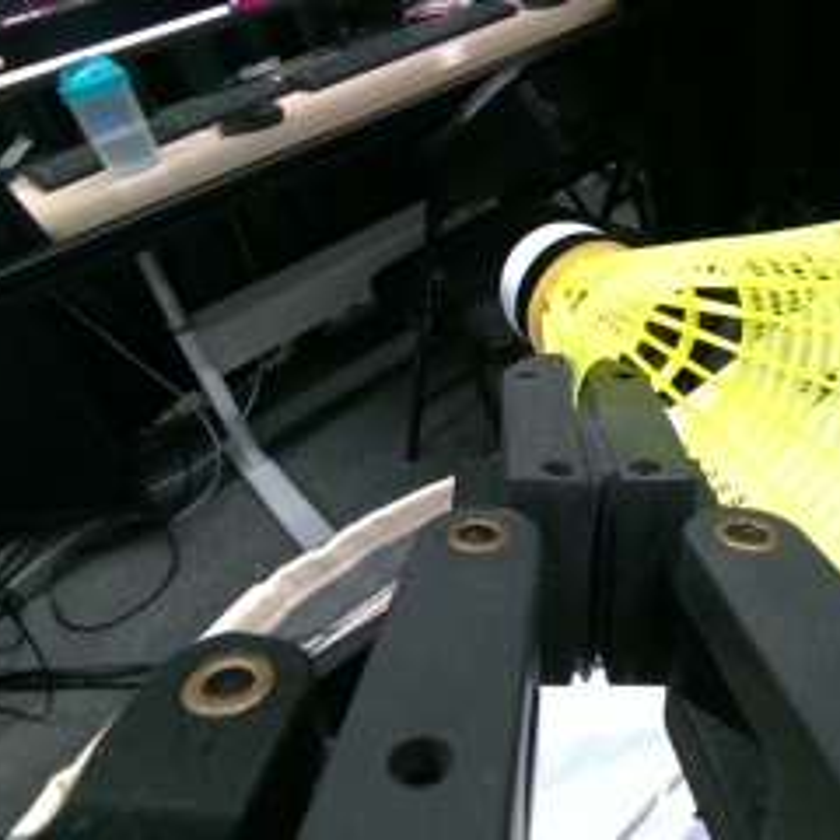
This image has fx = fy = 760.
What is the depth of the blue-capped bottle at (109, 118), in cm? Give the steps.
True size ≈ 8.4 cm
Edge pixels: (86, 130), (139, 103)
Size in the image = √((139 - 86)² + (130 - 103)²) = 59 px
Distance = focal length × true size / size in the image = 760 × 8.4 / 59 = 108.2 cm
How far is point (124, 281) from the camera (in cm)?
166.1
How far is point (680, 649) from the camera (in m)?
0.082
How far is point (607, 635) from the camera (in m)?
0.089
